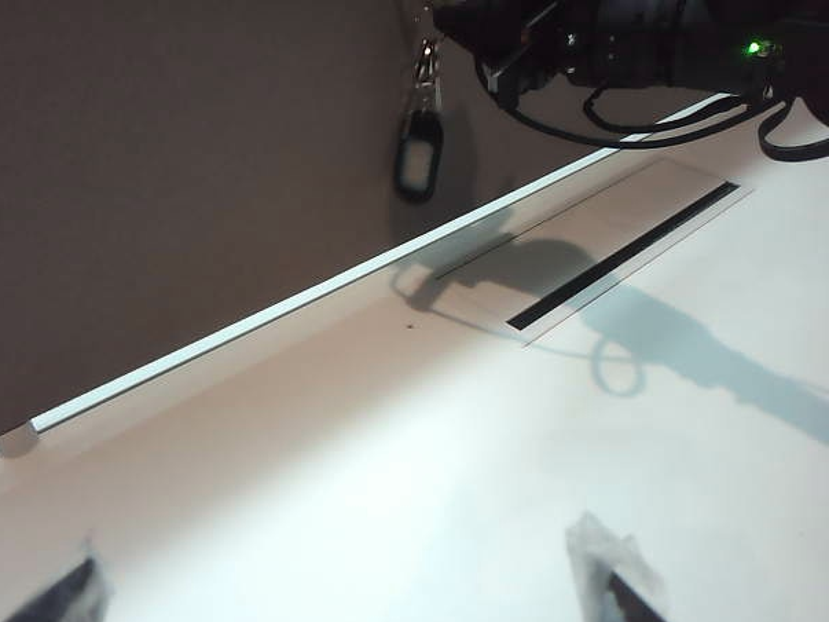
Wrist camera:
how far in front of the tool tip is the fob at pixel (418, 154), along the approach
~0.429m
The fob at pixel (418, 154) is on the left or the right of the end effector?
right
